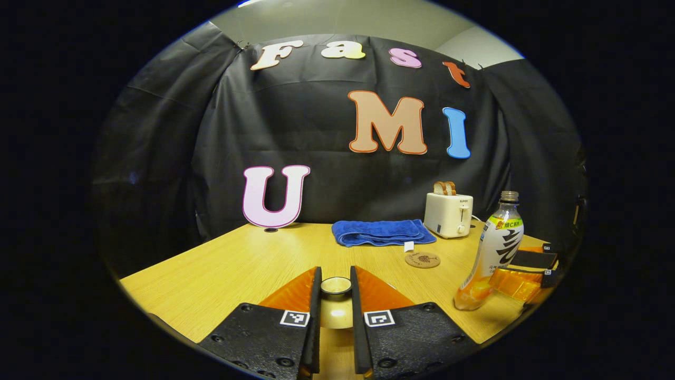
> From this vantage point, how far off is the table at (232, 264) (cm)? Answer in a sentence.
The table at (232, 264) appears at a camera distance of 30.3 cm.
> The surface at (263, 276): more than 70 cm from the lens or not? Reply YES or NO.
NO
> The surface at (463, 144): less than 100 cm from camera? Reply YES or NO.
YES
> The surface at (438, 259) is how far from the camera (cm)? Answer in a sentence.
From where the picture was taken, the surface at (438, 259) is about 31.7 cm away.
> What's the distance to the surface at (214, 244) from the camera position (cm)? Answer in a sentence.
The range from the camera to the surface at (214, 244) is 39.9 cm.
